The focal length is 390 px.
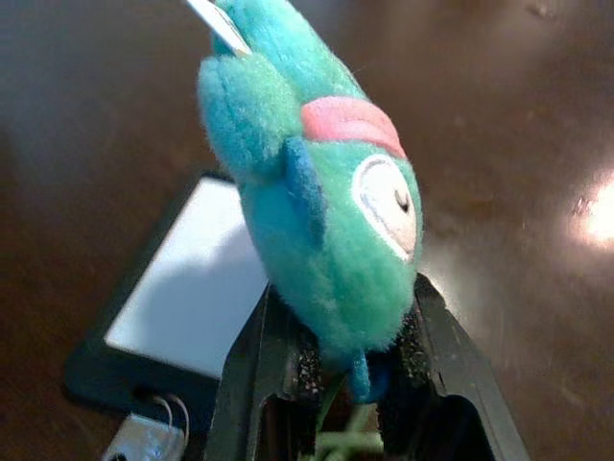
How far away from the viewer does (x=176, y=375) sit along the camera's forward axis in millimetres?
110

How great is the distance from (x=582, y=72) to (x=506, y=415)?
0.850 ft

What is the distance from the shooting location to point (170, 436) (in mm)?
98

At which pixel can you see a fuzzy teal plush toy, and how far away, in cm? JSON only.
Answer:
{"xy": [327, 211], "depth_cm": 6.4}

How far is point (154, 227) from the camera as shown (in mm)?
143

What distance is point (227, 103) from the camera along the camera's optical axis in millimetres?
70

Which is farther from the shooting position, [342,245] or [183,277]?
[183,277]

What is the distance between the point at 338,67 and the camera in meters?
0.090

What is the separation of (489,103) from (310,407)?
0.200 metres

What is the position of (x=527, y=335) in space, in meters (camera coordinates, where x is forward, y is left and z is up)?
(0.127, -0.072, -0.036)

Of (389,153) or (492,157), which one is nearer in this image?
(389,153)

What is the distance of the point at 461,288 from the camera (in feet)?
0.451

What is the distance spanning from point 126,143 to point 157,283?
76 millimetres

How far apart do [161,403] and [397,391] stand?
0.069 meters

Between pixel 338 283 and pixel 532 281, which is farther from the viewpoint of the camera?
pixel 532 281

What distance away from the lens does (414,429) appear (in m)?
0.070

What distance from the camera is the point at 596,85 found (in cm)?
23.0

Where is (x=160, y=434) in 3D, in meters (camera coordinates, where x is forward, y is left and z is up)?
(0.097, 0.037, -0.052)
